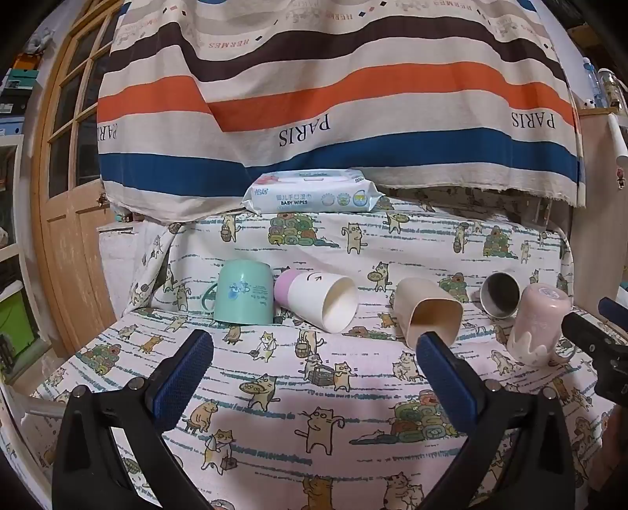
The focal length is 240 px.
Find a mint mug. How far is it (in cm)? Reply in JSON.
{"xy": [243, 294], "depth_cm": 31.6}
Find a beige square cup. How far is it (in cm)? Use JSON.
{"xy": [430, 312], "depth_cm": 29.5}
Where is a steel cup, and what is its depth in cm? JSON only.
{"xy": [501, 294], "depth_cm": 35.0}
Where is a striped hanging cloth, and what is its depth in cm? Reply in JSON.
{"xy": [334, 98], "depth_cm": 37.7}
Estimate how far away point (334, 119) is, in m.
0.388
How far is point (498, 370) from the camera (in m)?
0.206
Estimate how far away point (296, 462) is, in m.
0.136
